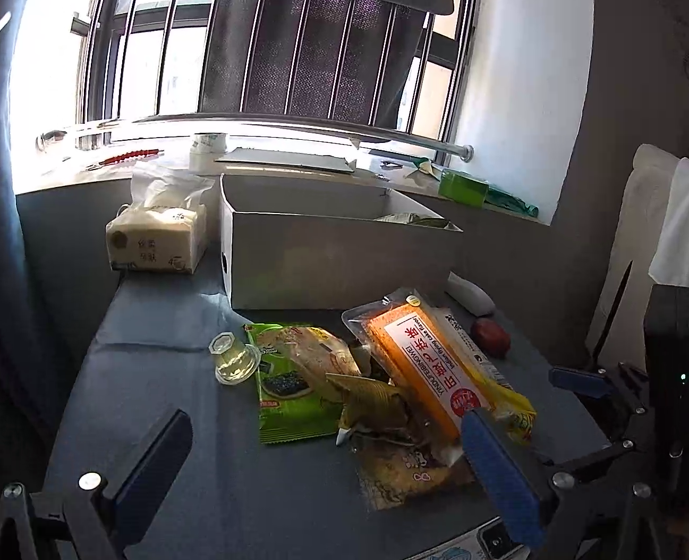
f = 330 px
- depth at the point at (315,474): 206 mm
- depth at the point at (135,385): 236 mm
- depth at the point at (340,270): 373 mm
- depth at the point at (533,161): 745 mm
- depth at the point at (514,414): 235 mm
